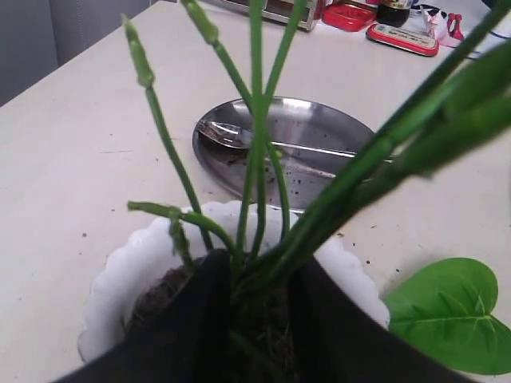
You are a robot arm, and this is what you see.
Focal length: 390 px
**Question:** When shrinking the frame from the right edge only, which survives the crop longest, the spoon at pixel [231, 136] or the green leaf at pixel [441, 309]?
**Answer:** the spoon

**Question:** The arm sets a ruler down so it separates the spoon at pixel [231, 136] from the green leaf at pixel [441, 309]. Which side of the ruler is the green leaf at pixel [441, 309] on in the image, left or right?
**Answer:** right

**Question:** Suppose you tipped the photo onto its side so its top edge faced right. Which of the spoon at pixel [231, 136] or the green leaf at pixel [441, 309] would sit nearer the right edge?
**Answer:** the spoon

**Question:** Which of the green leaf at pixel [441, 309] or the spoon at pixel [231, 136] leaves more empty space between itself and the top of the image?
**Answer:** the green leaf

